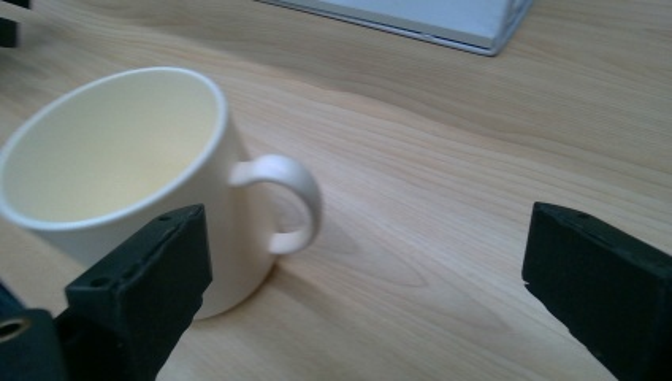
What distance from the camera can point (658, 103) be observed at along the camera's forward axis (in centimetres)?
23.4

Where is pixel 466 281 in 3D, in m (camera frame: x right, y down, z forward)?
(0.067, 0.046, 0.174)

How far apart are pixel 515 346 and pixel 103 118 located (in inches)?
8.24

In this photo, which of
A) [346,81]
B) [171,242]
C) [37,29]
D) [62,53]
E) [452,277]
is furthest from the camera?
[37,29]

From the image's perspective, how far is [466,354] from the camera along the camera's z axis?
155 millimetres

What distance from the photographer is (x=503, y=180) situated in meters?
0.21

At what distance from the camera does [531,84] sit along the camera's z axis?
256 mm

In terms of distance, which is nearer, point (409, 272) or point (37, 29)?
point (409, 272)

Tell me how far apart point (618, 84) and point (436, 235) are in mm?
189

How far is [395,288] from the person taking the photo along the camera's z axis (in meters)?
0.18

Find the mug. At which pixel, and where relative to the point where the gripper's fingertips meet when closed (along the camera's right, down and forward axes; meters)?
(135, 180), offset (-0.108, -0.011, 0.057)

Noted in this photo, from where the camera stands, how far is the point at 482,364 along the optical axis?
15.2cm

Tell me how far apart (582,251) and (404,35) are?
0.28m

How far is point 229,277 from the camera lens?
0.484ft

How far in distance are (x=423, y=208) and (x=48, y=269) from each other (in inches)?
8.81

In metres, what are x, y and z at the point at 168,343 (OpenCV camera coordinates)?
(-0.034, 0.031, 0.069)

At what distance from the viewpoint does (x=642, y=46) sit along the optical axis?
0.27 metres

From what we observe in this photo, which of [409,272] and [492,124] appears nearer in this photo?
[409,272]
